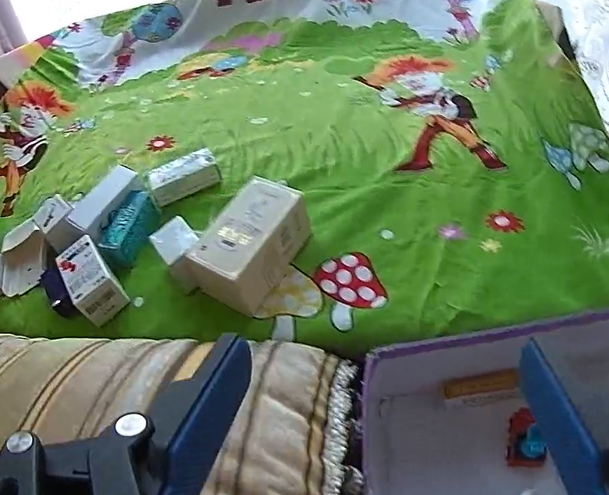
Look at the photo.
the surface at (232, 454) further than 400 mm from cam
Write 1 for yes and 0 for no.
0
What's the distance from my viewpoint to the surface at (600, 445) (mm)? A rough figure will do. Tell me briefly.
Somewhere near 61 mm.
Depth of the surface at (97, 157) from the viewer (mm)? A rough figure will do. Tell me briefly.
515 mm or so.
